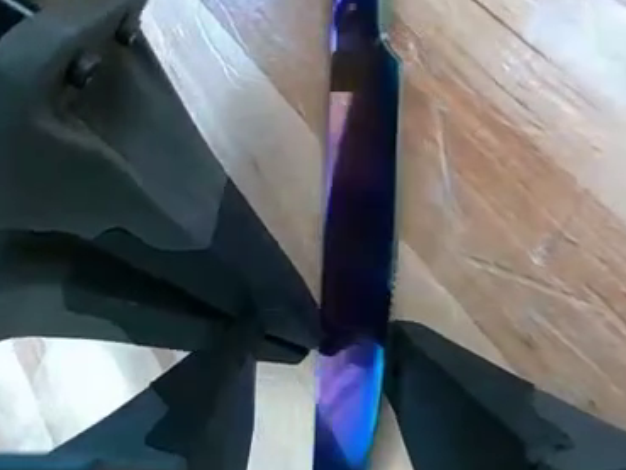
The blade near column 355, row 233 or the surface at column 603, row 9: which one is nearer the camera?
The surface at column 603, row 9 sits closer.
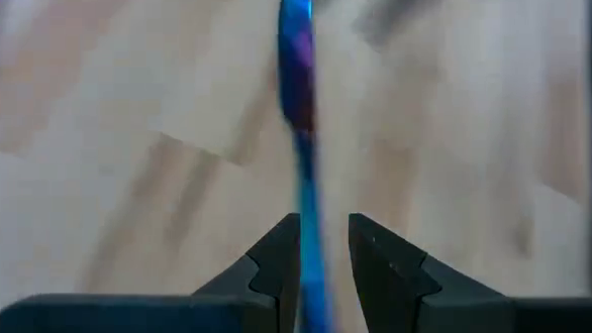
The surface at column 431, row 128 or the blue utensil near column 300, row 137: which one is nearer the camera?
The blue utensil near column 300, row 137 sits closer.
